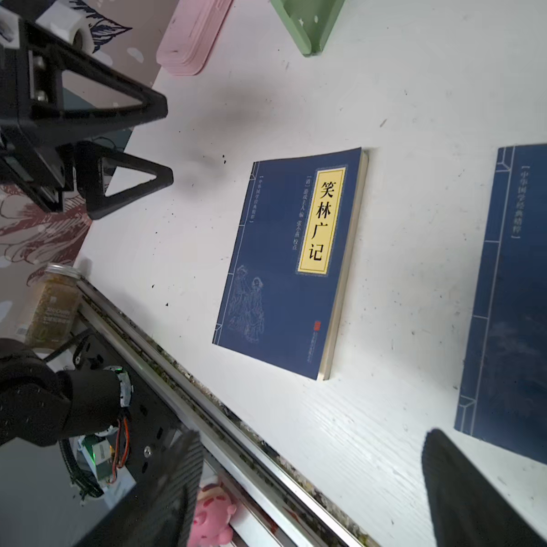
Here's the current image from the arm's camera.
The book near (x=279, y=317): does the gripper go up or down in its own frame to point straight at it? down
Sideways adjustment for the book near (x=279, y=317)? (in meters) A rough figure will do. 0.03 left
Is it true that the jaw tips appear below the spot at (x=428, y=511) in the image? no
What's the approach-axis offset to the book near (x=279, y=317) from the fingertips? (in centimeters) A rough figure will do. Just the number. 16
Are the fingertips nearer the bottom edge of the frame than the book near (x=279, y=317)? yes
